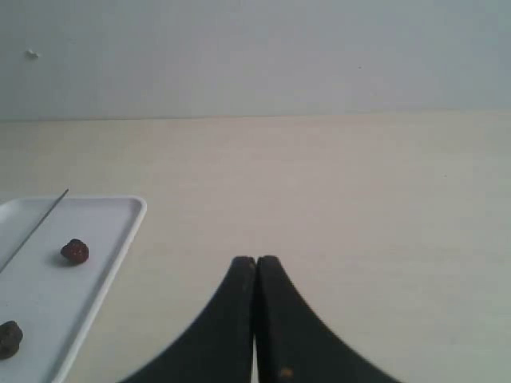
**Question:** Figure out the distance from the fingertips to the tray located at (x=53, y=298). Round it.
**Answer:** 32 centimeters from the fingertips.

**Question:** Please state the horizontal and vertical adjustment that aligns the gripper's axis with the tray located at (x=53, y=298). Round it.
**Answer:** It's 18 centimeters left and 16 centimeters down.

